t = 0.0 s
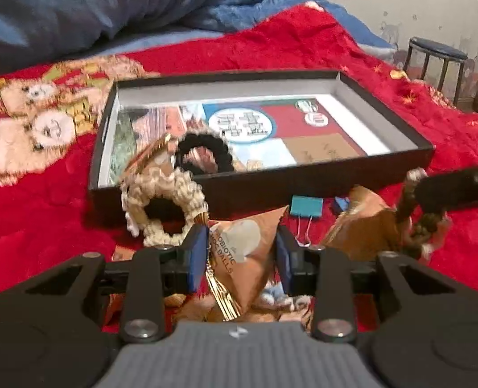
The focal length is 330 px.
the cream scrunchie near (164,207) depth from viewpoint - 24.1 centimeters
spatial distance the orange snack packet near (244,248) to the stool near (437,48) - 151.5 centimeters
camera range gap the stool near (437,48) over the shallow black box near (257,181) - 92.7 centimeters
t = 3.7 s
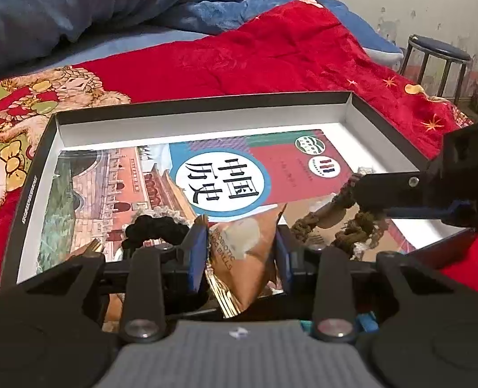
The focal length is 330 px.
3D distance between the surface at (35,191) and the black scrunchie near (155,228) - 10.5 centimeters
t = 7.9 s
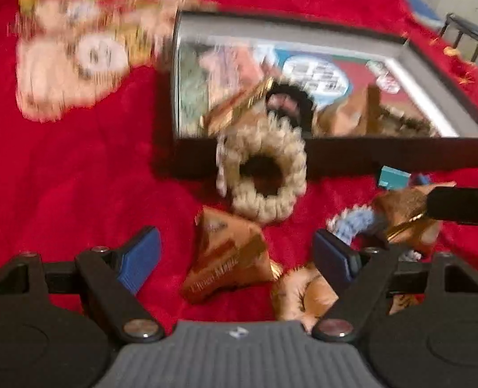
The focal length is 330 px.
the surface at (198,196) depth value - 21.7 centimeters
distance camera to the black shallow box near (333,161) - 23.3 centimeters
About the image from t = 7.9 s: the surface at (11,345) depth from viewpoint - 5.0 centimeters
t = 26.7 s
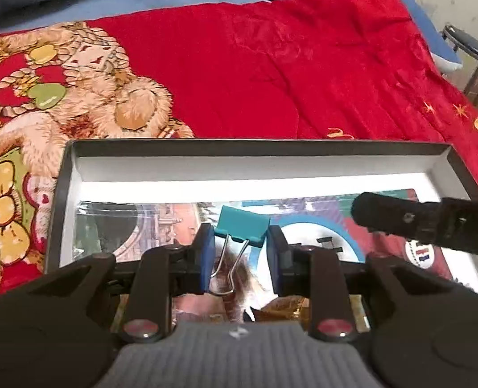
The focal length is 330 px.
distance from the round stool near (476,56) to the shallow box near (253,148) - 126.4 centimeters
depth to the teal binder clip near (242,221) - 15.1 centimeters
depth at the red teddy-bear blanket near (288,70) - 34.0 centimeters
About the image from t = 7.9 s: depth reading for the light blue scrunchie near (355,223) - 21.0 centimeters
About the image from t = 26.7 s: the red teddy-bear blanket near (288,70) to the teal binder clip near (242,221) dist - 24.4 centimeters
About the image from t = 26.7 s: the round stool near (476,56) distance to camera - 96.0 centimeters
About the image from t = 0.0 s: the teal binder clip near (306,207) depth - 27.1 centimeters
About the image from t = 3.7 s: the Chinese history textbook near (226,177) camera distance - 27.7 centimeters
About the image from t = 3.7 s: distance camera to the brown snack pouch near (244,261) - 13.8 centimeters
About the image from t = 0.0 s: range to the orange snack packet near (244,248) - 14.1 centimeters
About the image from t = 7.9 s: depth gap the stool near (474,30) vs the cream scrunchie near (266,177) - 83.6 centimeters
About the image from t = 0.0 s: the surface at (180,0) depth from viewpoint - 68.3 centimeters
